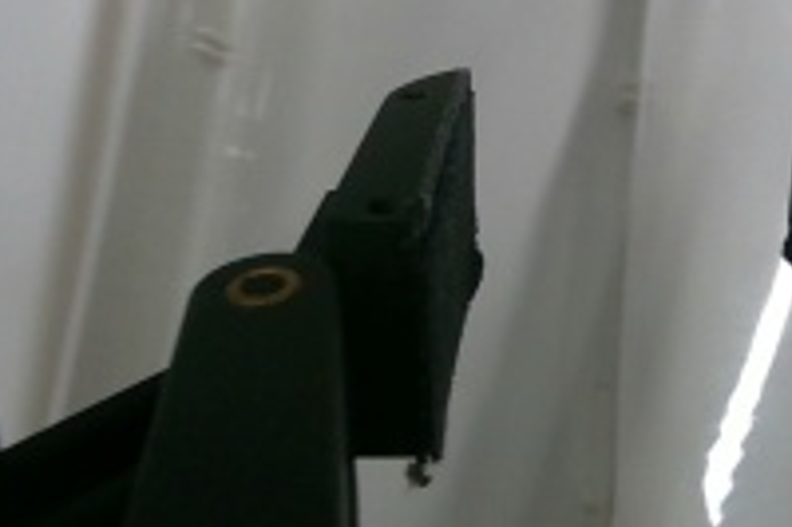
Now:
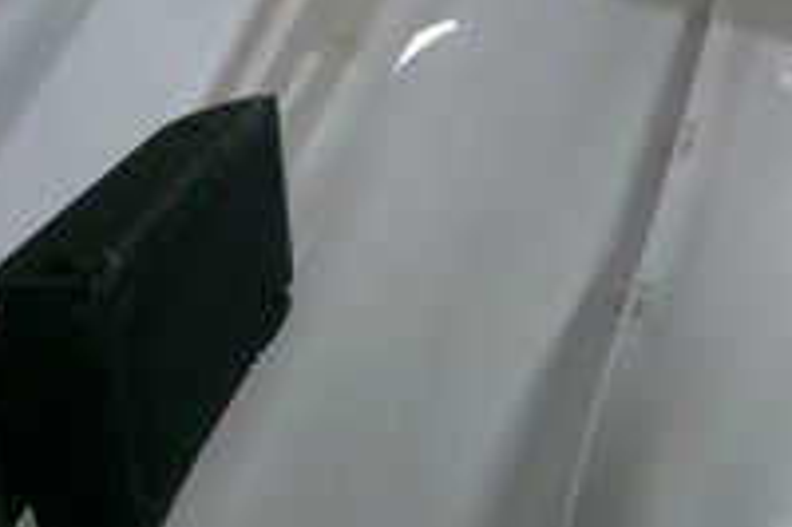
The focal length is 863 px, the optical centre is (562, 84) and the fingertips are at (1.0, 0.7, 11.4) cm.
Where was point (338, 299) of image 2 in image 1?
[318, 153]
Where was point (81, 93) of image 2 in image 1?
out of view
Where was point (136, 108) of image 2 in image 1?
[24, 4]
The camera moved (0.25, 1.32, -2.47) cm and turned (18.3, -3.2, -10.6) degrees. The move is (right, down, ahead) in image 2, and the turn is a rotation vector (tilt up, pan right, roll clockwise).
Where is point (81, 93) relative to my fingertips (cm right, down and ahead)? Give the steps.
In image 1: out of view, so can't triangulate
Depth ≈ 17.2 cm
Right of the camera = (x − centre x) × depth / focal length = (81 − 562) × 17.2 / 863 = -9.6 cm
Down from the camera = (y − centre y) × depth / focal length = (93 − 84) × 17.2 / 863 = 0.2 cm
From the fingertips = (right, down, depth) − fingertips = (-9.6, 0.2, 17.2) − (1.0, 0.7, 11.4) = (-10.6, -0.5, 5.8) cm
Between the fingers? no
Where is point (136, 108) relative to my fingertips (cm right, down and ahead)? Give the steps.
In image 1: (24, 4)
Lens distortion: small
Corrected for the turn = (24, 4) rotated by (-18.3, 3.2, 10.6) degrees = (85, 188)
Parallax in y = 188 − 108 = 80 px
Pixels from centre = 188 − 84 = 104 px
Depth = (focal length × move down − pixels from centre × move ahead) / parallax = (863 × 1.32 − 104 × (-2.47)) / 80 = (1139.16 − (-256.88)) / 80 = 1396.04 / 80 = 17.5 cm
Right of the camera = (x − centre x) × depth / focal length = (136 − 562) × 17.5 / 863 = -8.6 cm
Down from the camera = (y − centre y) × depth / focal length = (108 − 84) × 17.5 / 863 = 0.5 cm
From the fingertips = (right, down, depth) − fingertips = (-8.6, 0.5, 17.5) − (1.0, 0.7, 11.4) = (-9.6, -0.2, 6.1) cm
Between the fingers? no
